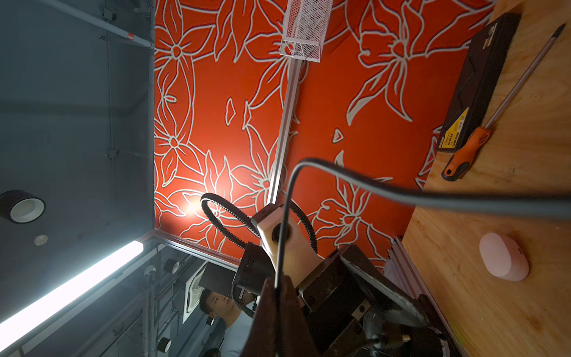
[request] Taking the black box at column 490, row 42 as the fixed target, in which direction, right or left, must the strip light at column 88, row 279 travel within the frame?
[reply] Right
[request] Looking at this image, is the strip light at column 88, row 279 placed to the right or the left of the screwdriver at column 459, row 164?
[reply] Left
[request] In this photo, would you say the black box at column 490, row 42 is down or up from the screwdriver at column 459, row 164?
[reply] Up
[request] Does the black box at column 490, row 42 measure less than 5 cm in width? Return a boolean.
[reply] False
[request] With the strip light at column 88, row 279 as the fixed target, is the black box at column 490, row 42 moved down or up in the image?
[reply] Down
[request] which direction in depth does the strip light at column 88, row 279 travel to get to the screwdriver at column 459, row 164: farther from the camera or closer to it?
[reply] Closer
